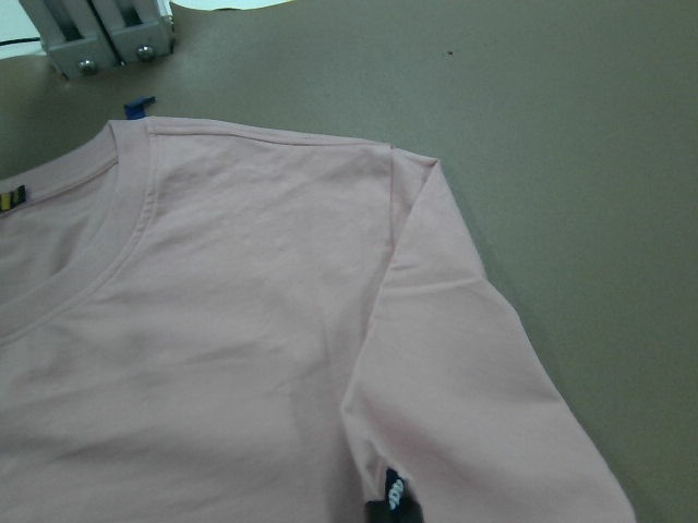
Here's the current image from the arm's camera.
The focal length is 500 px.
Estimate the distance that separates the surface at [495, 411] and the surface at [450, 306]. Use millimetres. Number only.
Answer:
49
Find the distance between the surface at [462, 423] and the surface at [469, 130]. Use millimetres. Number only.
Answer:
158
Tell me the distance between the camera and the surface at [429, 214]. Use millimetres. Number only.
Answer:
253
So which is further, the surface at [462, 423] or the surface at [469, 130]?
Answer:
surface at [469, 130]
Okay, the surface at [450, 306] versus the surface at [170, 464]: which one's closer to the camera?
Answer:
surface at [170, 464]
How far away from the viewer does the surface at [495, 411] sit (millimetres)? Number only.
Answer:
207
